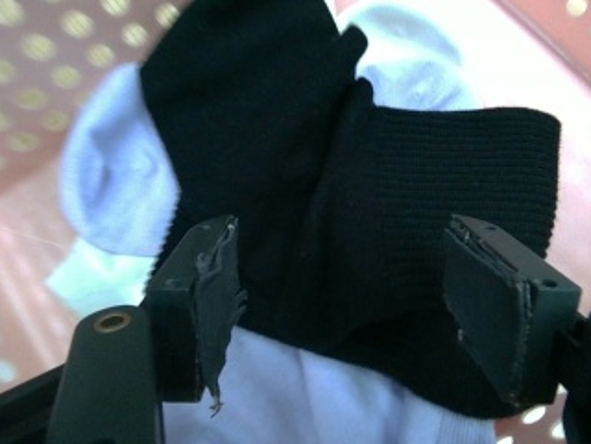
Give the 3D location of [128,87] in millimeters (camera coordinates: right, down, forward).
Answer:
(-67, -54, 162)

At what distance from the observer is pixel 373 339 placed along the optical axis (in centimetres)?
12.1

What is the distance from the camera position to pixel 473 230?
88 millimetres

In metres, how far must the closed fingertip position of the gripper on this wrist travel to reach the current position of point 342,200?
0.022

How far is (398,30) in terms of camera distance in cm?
17.3

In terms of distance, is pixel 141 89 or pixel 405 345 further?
pixel 141 89

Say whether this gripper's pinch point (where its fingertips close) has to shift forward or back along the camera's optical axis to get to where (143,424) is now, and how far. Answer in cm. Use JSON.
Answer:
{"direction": "back", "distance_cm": 6.5}

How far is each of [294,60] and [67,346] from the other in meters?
0.144

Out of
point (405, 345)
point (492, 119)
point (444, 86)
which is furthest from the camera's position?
point (444, 86)

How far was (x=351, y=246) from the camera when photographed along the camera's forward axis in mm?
123

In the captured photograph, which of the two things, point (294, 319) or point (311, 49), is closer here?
point (294, 319)

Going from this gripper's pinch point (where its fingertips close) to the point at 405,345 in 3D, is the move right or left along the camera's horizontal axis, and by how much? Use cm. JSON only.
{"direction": "right", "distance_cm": 2.0}

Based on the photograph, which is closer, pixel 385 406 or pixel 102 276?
pixel 385 406

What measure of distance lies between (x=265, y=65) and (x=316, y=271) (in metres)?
0.083

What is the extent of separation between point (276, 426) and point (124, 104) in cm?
13.6

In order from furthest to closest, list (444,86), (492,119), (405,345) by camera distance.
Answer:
(444,86) → (492,119) → (405,345)

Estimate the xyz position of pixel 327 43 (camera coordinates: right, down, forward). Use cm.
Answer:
(1.3, -7.2, 16.1)

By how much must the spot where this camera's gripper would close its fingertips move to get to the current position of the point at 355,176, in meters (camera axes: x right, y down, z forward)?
(0.008, -0.021, 0.021)

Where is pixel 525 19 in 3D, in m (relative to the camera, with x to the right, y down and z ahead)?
(0.111, -0.098, 0.189)

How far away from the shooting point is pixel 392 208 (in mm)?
124

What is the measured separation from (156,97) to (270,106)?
47 millimetres

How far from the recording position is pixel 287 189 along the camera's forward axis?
14.3 centimetres

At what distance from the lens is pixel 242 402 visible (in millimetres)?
143

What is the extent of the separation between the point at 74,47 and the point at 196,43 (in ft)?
0.139

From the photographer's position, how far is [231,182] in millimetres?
146

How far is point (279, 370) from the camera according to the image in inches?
5.65

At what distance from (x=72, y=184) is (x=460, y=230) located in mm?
144
